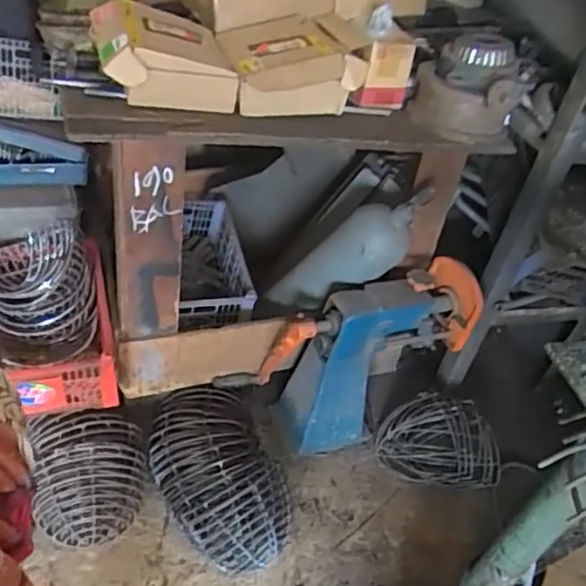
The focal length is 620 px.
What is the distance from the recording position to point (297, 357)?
1410mm

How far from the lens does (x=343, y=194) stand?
65.87 inches

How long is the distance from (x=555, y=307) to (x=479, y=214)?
33.4 cm

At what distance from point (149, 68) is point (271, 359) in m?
0.668

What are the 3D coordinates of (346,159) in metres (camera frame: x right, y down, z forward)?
(0.152, -0.380, 1.769)

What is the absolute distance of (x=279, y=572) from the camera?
51.24 inches

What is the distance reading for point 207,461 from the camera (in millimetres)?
1465

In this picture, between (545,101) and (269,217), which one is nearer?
(545,101)

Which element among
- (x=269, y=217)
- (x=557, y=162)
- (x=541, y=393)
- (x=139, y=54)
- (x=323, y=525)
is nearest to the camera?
(x=139, y=54)

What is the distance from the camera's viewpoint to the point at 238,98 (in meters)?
1.177

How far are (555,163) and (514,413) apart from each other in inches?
33.19

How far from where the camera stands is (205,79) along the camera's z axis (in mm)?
1152

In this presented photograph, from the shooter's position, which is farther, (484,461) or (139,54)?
(484,461)

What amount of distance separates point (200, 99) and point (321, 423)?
783 millimetres

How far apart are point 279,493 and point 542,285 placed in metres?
0.793

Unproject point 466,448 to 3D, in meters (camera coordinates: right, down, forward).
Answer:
(0.417, 0.375, 1.502)

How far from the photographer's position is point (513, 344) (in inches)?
71.57

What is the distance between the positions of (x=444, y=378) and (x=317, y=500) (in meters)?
0.470

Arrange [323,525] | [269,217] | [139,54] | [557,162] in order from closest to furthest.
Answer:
[139,54]
[557,162]
[323,525]
[269,217]

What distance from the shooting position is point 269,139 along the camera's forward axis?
115.8 cm

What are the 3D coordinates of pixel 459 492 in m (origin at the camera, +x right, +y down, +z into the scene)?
(0.396, 0.475, 1.485)

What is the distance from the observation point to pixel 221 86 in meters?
1.162

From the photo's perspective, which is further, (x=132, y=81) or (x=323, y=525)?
(x=323, y=525)
